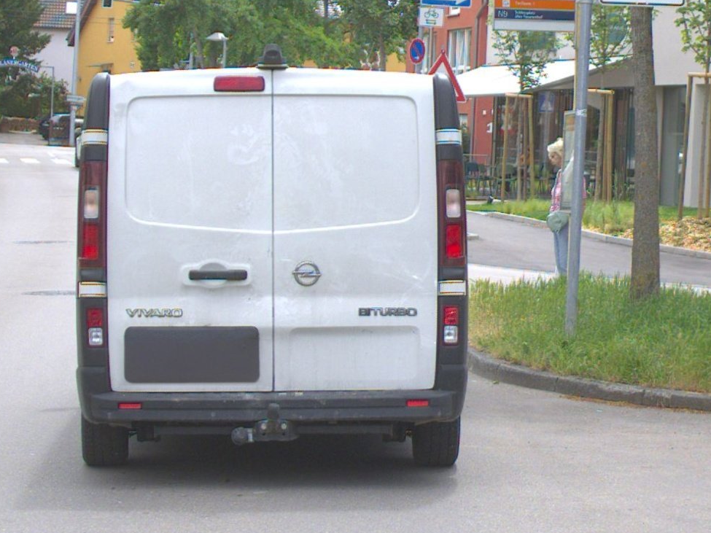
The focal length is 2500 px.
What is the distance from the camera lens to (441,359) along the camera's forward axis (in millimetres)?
11215

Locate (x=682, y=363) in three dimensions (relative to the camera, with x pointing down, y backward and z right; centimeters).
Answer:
(61, -1595, 208)

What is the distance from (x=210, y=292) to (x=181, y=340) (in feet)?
0.81

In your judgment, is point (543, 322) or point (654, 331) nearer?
point (654, 331)

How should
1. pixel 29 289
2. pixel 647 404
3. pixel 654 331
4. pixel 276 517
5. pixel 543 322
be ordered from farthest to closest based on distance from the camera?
pixel 29 289
pixel 543 322
pixel 654 331
pixel 647 404
pixel 276 517

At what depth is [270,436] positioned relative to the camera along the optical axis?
11.1 meters

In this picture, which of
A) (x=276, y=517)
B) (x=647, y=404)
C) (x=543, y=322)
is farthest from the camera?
(x=543, y=322)

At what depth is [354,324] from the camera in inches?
440

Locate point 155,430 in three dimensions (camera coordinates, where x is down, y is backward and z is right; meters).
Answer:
(0.72, -11.04, -0.88)

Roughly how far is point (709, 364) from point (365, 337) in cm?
492

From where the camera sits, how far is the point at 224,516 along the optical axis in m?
10.9

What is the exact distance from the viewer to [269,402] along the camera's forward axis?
11.2 meters

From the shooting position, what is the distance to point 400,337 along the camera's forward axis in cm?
1116

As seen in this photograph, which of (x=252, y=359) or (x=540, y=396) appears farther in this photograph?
(x=540, y=396)

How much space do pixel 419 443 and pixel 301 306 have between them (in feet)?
3.62

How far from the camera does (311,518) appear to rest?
10869mm

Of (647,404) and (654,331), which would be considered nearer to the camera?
(647,404)

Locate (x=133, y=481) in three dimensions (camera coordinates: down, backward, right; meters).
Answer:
(1.01, -11.86, -1.05)

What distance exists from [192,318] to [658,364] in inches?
210

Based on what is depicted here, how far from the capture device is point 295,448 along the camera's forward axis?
36.2 ft

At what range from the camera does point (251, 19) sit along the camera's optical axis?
258 ft

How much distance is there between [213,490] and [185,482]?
1.23 feet

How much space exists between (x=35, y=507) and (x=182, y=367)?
887mm
